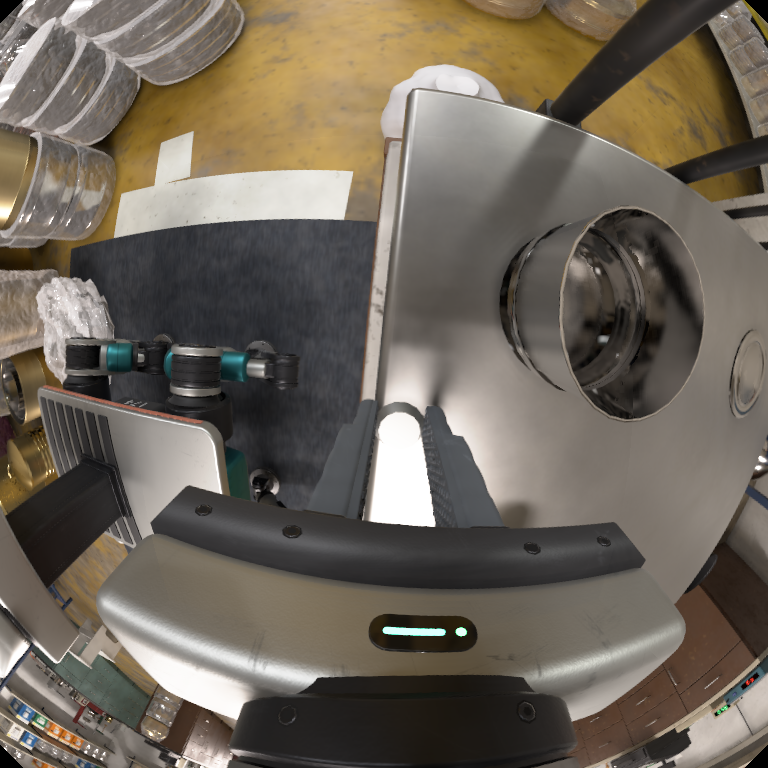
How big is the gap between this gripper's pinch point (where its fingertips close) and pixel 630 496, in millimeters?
241

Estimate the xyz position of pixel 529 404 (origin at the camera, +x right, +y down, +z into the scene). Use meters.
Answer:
(0.102, 0.014, 0.206)

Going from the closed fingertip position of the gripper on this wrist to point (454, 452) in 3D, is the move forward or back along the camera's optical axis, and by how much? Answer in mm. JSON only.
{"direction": "back", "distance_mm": 68}

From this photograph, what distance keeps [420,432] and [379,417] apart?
2.9 centimetres

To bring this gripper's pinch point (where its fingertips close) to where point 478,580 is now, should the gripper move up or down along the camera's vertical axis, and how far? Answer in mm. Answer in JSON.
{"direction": "down", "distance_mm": 18}

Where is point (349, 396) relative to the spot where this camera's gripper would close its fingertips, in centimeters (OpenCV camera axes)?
(-10.1, 0.9, 61.8)

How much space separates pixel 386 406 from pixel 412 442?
2.9cm

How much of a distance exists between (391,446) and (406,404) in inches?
1.16

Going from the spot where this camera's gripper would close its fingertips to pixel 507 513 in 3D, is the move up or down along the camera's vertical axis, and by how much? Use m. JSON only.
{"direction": "down", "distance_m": 0.082}

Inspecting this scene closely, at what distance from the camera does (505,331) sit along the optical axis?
0.598ft

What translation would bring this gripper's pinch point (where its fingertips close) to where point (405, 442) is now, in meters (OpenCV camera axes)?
(0.003, 0.015, 0.000)

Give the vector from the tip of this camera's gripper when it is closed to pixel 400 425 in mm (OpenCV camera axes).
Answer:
(0, 3, -4)

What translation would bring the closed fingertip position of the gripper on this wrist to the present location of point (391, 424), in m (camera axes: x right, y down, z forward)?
(-0.006, 0.002, -0.003)

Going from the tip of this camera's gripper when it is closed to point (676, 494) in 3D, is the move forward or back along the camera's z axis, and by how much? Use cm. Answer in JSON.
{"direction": "forward", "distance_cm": 2.0}

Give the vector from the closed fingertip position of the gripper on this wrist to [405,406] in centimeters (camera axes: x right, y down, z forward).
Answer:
(0.3, -0.9, -0.1)

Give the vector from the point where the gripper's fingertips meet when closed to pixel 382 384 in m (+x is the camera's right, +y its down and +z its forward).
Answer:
(-0.012, -0.023, 0.001)

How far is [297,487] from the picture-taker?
90.7cm

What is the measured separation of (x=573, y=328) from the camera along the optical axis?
190mm

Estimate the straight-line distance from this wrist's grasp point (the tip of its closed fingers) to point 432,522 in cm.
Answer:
9.5

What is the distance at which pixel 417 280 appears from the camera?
0.618 feet
